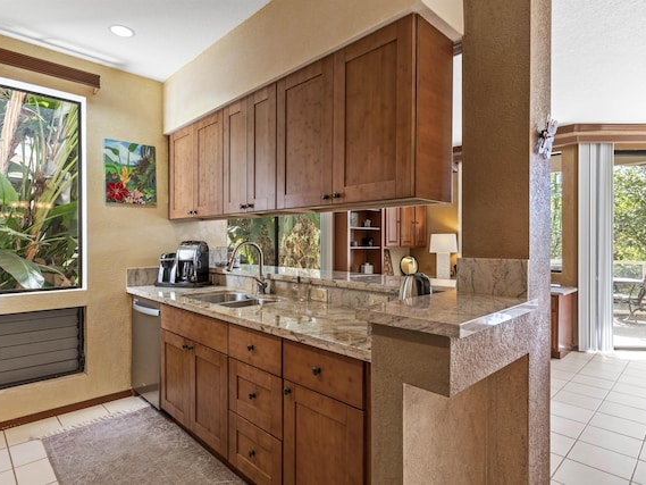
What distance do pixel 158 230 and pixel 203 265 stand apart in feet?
1.89

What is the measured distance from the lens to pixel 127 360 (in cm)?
330

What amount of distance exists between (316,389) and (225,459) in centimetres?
100

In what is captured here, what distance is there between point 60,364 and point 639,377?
17.2ft

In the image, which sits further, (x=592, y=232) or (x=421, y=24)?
(x=592, y=232)

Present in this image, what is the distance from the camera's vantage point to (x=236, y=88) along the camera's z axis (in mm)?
2670

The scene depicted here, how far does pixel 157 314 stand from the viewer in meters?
2.86

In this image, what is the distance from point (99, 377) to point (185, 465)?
1.36 m

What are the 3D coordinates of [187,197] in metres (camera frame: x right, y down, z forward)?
(-1.14, -0.38, 3.29)

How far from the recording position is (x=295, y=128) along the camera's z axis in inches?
89.1

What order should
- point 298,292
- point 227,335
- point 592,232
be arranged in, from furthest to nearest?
point 592,232 > point 298,292 > point 227,335

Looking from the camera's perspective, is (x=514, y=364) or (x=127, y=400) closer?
(x=514, y=364)

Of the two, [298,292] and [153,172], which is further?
[153,172]

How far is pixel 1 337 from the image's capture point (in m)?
2.76

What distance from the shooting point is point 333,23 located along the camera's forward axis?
2010 mm

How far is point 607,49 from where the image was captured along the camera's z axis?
2923mm

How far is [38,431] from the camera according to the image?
267 centimetres

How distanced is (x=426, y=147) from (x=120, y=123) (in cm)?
270

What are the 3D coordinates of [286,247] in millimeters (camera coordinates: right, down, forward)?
(-489, 60, 5229)

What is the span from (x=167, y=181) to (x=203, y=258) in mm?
839

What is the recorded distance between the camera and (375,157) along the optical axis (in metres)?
1.86

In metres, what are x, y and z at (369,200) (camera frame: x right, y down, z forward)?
(0.22, -0.20, 1.89)

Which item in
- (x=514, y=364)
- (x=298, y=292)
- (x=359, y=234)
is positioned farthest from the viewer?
(x=359, y=234)
